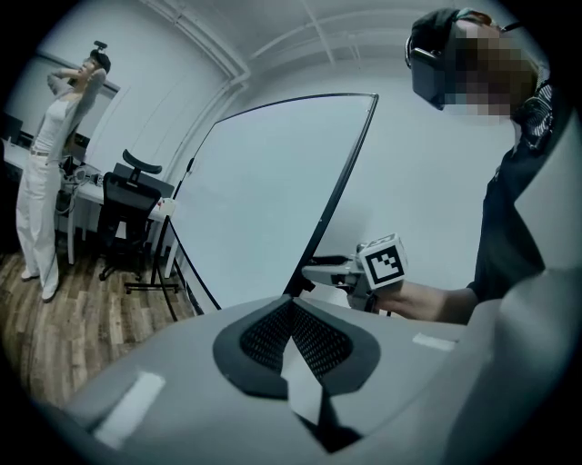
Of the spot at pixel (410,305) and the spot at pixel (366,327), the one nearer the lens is the spot at pixel (366,327).
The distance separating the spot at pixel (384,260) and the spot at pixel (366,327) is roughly 161 mm.
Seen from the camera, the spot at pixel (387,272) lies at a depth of 184 mm.
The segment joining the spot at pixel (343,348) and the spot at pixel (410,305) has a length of 256 mm.
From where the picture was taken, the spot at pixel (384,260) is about 186 mm away.
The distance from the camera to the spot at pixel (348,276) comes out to 234 mm.
